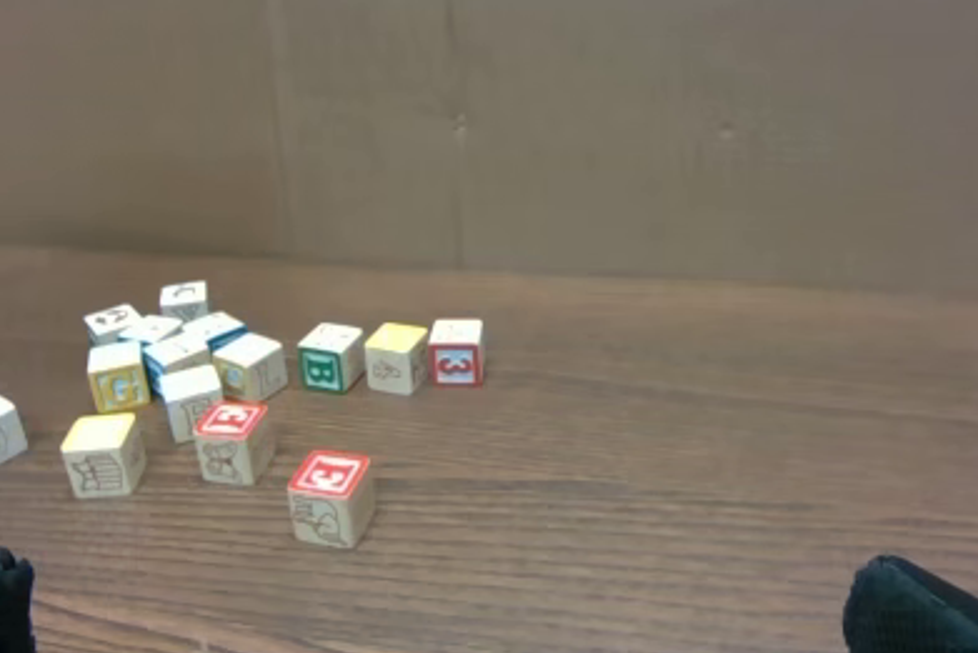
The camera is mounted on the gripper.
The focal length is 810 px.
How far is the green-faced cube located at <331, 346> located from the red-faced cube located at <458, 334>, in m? around 0.077 meters
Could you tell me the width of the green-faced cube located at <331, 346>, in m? around 0.039 meters
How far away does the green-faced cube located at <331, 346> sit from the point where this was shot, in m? around 0.486 meters
